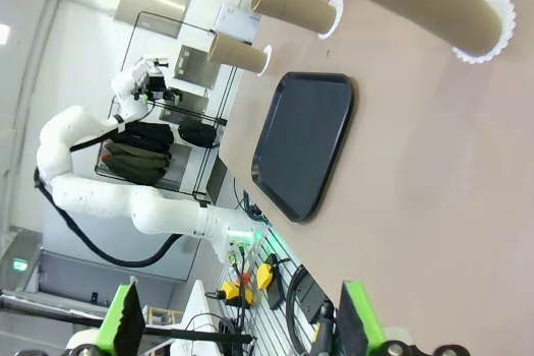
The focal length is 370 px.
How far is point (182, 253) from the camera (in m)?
4.688
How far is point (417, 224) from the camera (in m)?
0.372
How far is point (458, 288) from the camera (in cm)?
29.8
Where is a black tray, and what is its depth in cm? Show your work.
Position in the image: (308, 116)
Endpoints: (278, 206), (324, 74)
Span in the image = √((324 − 278)² + (206 − 74)²) = 140 px
Real span ≈ 26.3 cm
Depth = focal length × real span ÷ span in the image = 370 × 26.3 ÷ 140 = 69.5 cm
